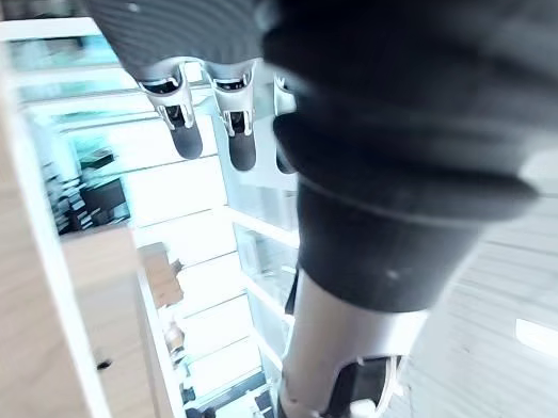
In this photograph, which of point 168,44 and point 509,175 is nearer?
point 509,175

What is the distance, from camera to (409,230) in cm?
5.7

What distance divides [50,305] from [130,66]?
0.072m

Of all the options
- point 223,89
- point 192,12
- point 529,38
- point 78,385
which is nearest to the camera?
point 529,38

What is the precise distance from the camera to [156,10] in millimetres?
66

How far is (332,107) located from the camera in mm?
54

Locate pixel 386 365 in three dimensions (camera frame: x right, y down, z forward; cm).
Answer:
(2.6, 3.7, 7.5)

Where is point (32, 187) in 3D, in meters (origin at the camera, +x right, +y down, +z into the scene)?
(-0.076, -0.007, 0.101)

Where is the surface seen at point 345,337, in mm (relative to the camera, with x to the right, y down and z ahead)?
(15, 29, 71)

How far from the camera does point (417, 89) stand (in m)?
0.047

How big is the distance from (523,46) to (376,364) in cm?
6.6

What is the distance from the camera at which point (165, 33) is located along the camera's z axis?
7.3cm

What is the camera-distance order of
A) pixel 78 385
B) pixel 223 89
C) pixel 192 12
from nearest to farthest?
pixel 192 12
pixel 78 385
pixel 223 89

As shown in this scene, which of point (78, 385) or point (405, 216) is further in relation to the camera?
point (78, 385)

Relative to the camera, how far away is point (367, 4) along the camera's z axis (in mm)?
46

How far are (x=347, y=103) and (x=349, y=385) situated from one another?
0.065 meters

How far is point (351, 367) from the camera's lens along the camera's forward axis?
0.244 ft

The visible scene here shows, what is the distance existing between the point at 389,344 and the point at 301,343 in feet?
0.072

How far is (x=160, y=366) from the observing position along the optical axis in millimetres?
436

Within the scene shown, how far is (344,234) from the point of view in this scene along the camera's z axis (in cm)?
6.2

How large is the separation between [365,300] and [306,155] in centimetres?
3.2

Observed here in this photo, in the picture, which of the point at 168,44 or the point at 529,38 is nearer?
the point at 529,38
